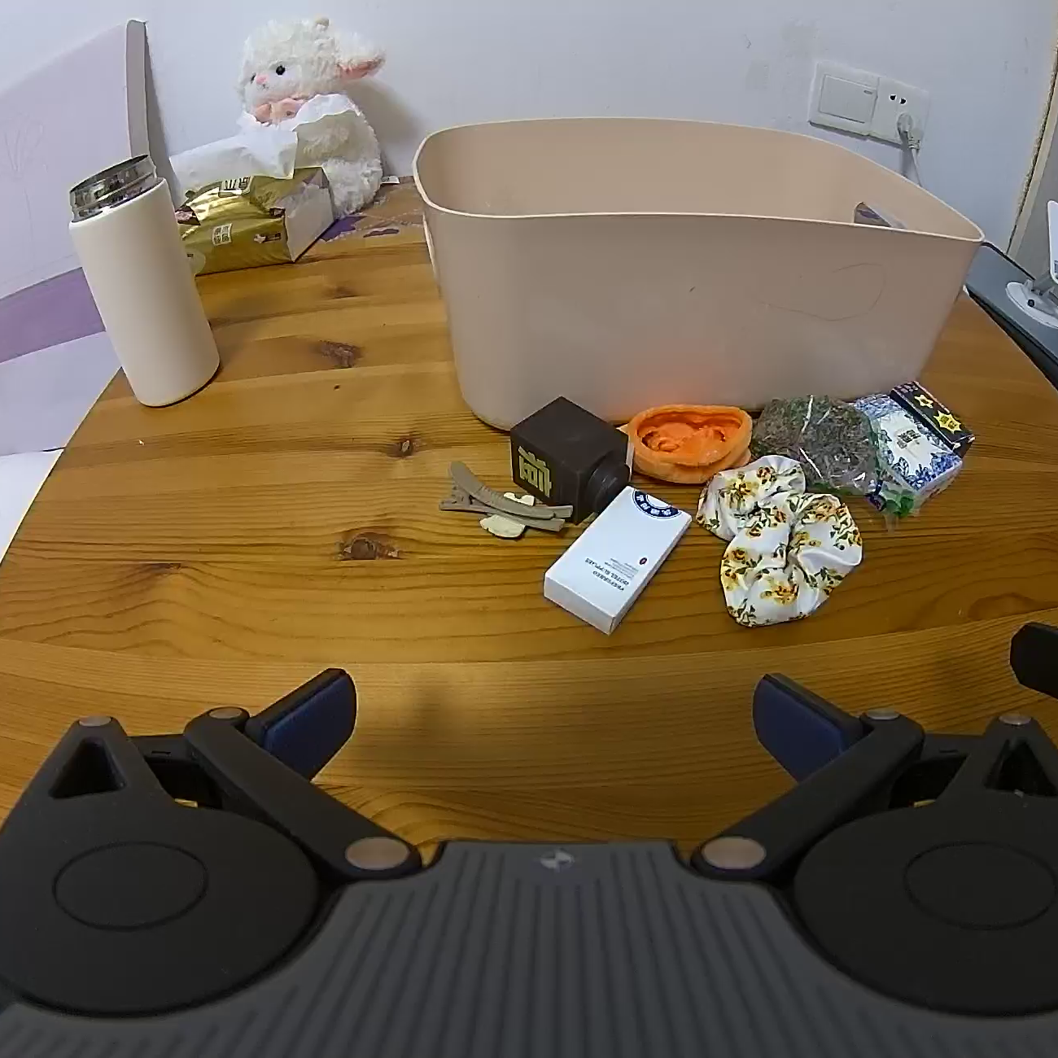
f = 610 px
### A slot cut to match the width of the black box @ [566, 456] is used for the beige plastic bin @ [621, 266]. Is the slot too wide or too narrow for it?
too narrow

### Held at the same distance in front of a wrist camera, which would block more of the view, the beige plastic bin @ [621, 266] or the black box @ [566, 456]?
the beige plastic bin

